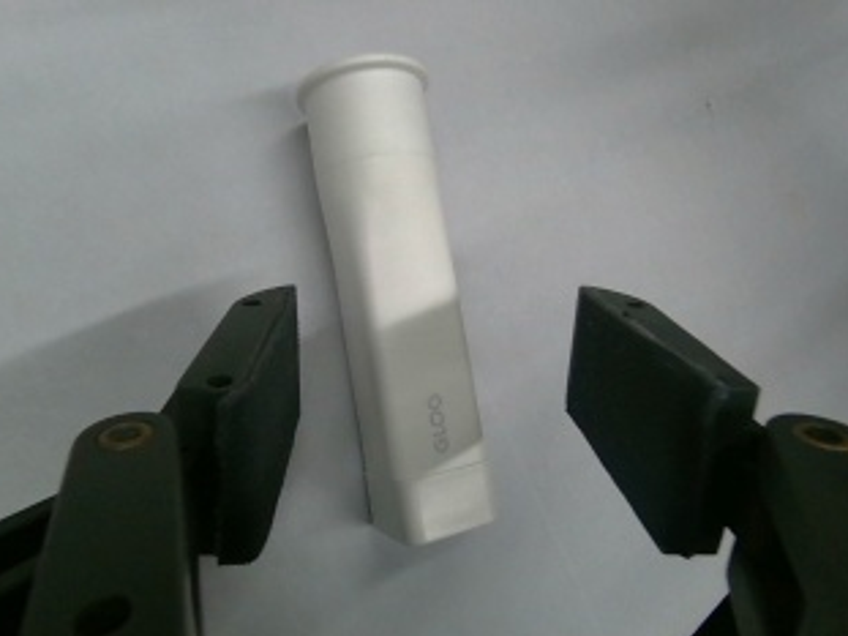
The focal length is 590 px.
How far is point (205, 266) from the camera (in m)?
0.116
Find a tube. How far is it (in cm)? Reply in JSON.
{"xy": [404, 328], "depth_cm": 10.9}
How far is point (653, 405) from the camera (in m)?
0.082
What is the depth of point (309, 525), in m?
0.117
